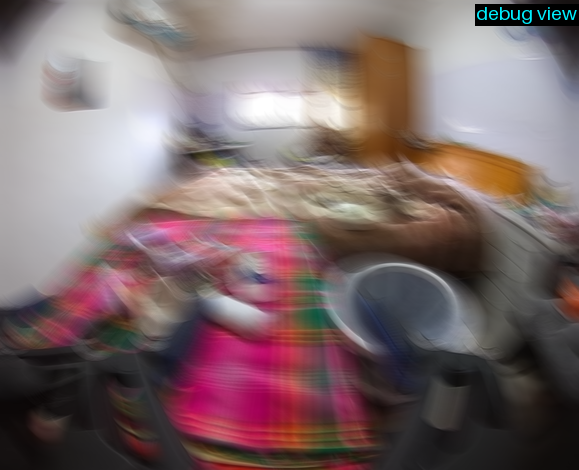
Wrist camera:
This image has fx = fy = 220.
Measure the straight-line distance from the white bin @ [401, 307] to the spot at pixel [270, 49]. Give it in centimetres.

312.3 cm.

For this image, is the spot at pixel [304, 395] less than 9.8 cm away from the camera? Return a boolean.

False

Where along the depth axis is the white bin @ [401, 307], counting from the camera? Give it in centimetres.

41.3 cm.

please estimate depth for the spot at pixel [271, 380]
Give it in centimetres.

19.9 cm.

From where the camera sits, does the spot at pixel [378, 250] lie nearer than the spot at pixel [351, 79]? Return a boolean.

True

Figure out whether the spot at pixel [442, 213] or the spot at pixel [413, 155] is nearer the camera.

The spot at pixel [442, 213].

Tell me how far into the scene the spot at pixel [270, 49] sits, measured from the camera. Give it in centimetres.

209.2 cm.

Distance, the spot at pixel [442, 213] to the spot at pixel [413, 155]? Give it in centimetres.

140.3 cm.

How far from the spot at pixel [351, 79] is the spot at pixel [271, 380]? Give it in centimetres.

303.5 cm.

